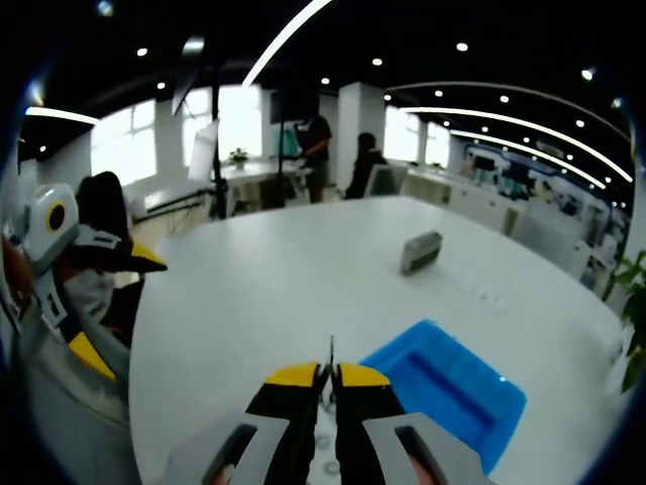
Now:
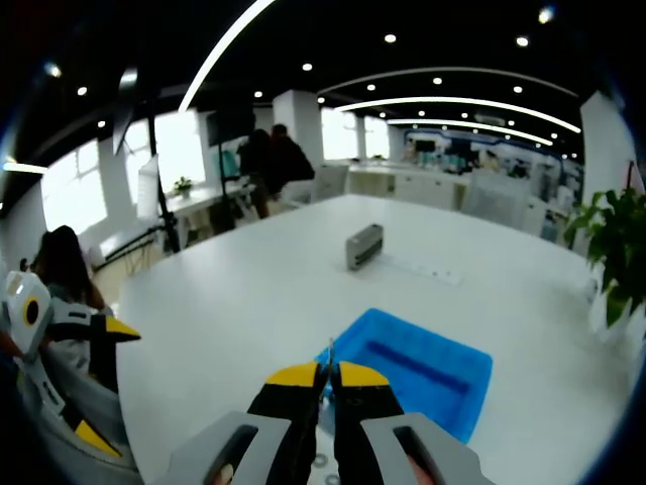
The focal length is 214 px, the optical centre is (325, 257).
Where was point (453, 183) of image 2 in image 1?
[507, 207]
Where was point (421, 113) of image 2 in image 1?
[484, 129]
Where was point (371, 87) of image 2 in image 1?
[439, 93]
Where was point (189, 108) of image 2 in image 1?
[253, 83]
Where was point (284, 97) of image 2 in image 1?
[351, 88]
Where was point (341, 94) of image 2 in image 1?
[408, 95]
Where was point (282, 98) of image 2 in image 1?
[348, 89]
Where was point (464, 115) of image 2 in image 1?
[526, 140]
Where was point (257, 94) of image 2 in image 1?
[324, 81]
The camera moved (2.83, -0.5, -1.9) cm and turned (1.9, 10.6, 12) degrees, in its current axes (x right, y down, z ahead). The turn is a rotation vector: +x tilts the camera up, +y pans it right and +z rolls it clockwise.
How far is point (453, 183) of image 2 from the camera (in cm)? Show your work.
Match in image 1: (507, 207)
Lens distortion: too large to triangulate
Depth ≈ 196.5 cm
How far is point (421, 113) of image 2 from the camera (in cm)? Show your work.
Match in image 1: (484, 129)
Lens distortion: too large to triangulate
Depth ≈ 437.0 cm
